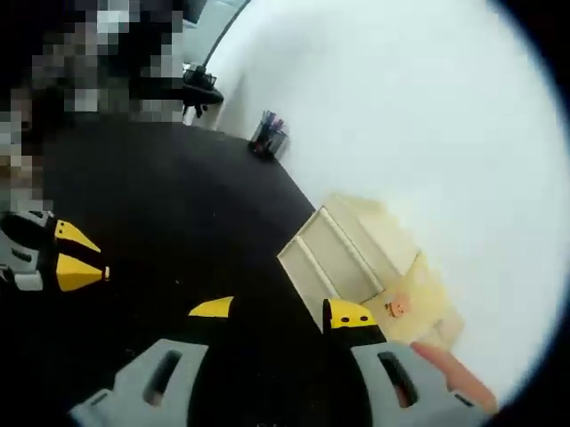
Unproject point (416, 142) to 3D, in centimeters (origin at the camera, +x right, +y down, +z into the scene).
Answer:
(28.1, -14.9, 30.5)

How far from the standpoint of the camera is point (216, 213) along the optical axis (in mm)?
299

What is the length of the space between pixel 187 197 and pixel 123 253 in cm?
14.9

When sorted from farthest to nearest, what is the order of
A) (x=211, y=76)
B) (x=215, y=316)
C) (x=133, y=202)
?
(x=211, y=76)
(x=133, y=202)
(x=215, y=316)

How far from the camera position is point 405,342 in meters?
0.204

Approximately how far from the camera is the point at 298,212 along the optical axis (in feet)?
1.475

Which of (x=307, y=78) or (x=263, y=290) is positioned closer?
(x=263, y=290)

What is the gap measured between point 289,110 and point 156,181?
1.628 ft

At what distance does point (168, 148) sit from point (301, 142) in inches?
14.75

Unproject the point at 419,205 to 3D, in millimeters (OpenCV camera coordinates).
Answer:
(275, -14, 310)

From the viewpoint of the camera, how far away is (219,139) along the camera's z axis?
20.27 inches

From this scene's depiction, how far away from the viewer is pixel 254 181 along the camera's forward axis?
44.0cm

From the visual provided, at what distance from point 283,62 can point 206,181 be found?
64.9 centimetres

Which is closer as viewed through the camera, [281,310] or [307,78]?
[281,310]

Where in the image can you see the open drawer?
(433, 320)

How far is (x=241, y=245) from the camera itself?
28.0 cm

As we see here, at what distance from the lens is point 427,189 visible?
0.295m

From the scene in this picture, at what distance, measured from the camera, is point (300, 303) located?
0.839 feet
